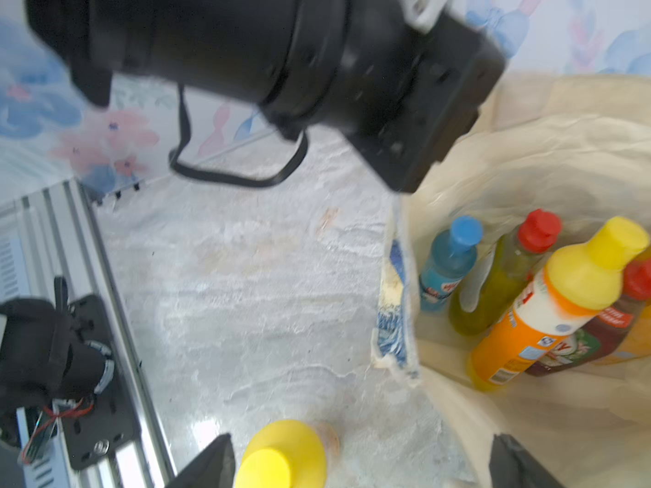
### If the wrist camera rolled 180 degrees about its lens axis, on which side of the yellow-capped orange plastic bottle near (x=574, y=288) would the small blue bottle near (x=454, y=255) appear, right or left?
right

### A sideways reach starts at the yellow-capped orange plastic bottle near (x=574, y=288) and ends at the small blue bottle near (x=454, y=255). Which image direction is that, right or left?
left

